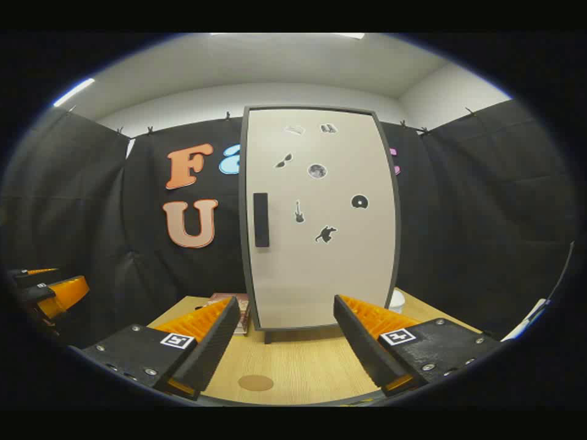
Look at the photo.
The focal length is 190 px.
- depth at the spot at (232,176): 36.5 inches
- depth of the spot at (308,112): 16.3 inches
- less depth (the spot at (263,346) vs the spot at (205,135)): the spot at (263,346)
- the spot at (251,242) z distance from camera: 16.7 inches
- farther from camera (the spot at (424,298) vs the spot at (286,143)): the spot at (424,298)
- the spot at (232,176) to the spot at (263,346) straight line: 35.6 inches
- the spot at (308,112) to the spot at (251,242) straight line: 16.5 inches
- 3D dist the spot at (424,298) to the spot at (205,135): 74.5 inches
